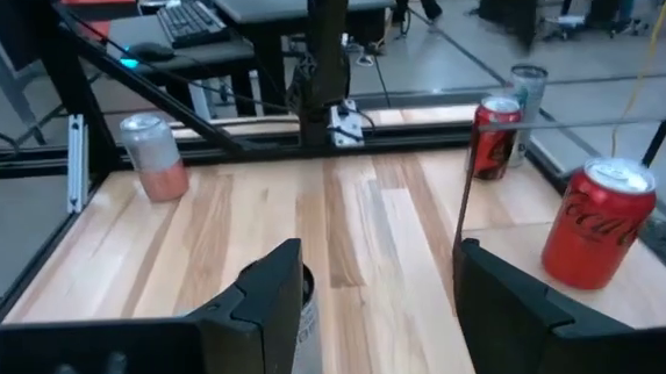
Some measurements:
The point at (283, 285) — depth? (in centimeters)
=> 7.7
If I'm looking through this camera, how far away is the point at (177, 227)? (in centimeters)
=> 54.3
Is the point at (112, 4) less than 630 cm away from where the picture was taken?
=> Yep.
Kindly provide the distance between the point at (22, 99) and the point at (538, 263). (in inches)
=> 136.4
